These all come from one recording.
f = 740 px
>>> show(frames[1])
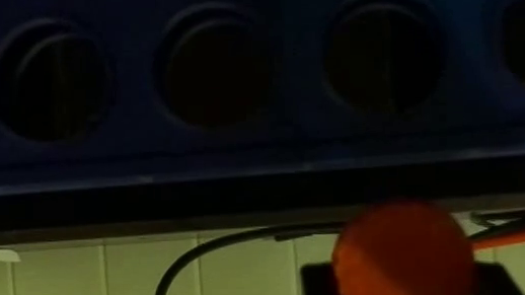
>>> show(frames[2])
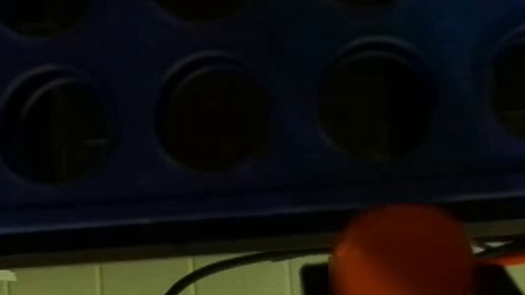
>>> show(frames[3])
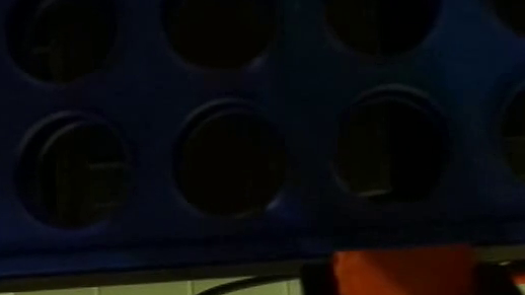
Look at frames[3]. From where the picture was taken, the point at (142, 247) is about 0.158 meters away.
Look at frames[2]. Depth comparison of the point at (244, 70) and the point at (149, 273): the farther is the point at (149, 273).
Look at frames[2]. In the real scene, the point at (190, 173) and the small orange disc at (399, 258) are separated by 0.047 meters, point to point.
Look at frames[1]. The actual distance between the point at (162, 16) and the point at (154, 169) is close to 0.031 meters.
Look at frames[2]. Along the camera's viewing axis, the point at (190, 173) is 0.155 meters out.
